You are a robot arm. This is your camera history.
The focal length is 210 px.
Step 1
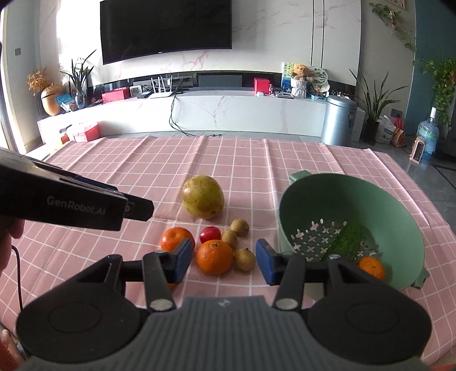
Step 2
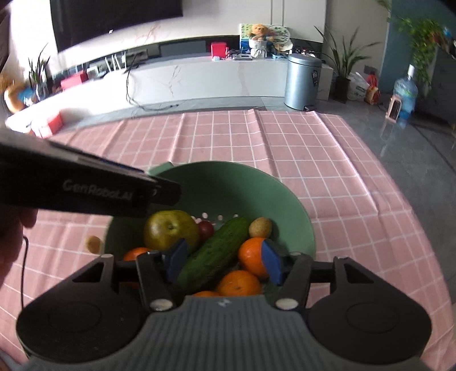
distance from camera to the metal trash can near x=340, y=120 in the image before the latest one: 52.1 in
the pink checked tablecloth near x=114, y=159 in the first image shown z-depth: 19.6 in
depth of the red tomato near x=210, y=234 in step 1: 10.8 in
